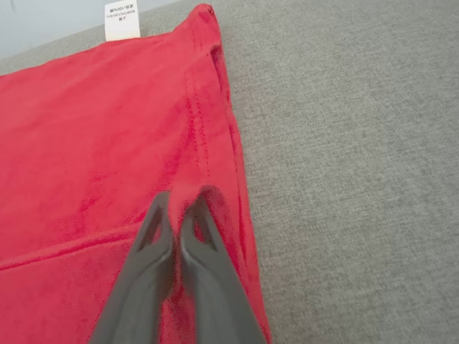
**Say the depth of the red garment at (9, 168).**
7.2 inches

**For a 0.4 inches opening, is the white label at (121, 11) narrow enough? Answer yes or no.**
No

**Let me know the depth of the white label at (121, 11).**
9.5 inches

